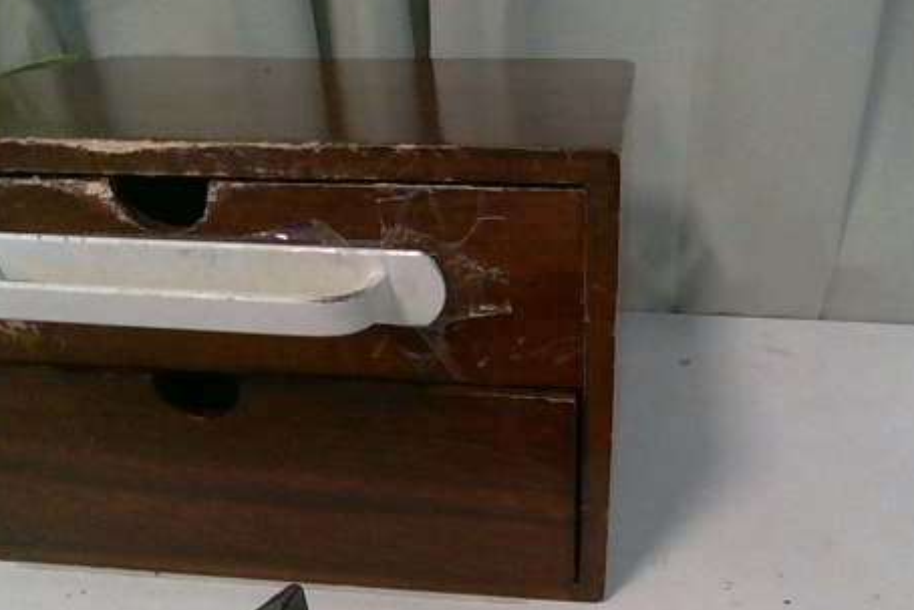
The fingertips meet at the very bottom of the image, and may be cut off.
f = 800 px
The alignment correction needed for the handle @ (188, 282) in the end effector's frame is 15cm left and 3cm down.
